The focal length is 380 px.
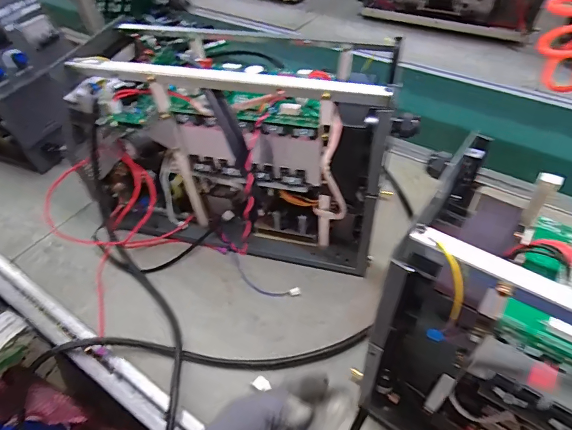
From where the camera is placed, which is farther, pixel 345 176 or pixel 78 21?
pixel 78 21

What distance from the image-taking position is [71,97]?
0.510m

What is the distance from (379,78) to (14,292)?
0.648m

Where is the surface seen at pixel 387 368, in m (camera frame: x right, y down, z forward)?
(0.118, 0.176, 0.441)

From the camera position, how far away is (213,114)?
488 mm

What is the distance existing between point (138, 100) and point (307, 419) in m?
0.452

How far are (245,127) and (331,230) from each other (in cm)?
22.4

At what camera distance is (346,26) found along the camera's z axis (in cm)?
115.5

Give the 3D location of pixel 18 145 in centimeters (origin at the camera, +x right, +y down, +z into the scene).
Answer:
(-54.5, -14.2, 79.1)

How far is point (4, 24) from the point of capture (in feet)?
2.230

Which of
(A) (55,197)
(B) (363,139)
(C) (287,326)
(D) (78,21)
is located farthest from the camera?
(D) (78,21)

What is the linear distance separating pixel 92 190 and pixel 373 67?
0.459m

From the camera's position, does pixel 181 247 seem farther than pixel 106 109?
Yes

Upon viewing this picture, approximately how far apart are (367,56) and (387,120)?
0.157 m

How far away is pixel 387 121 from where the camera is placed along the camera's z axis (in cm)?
41.0

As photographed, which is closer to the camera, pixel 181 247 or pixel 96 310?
pixel 96 310

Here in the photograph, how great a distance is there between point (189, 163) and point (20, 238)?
0.373 metres

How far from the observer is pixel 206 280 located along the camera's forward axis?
613mm

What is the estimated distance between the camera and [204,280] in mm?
614

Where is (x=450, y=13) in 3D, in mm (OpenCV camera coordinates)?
(478, -583, 1101)

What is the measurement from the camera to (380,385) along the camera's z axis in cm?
45.2

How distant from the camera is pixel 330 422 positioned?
0.326 metres

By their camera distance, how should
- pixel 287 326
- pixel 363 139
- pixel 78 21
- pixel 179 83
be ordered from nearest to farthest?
pixel 363 139 < pixel 179 83 < pixel 287 326 < pixel 78 21
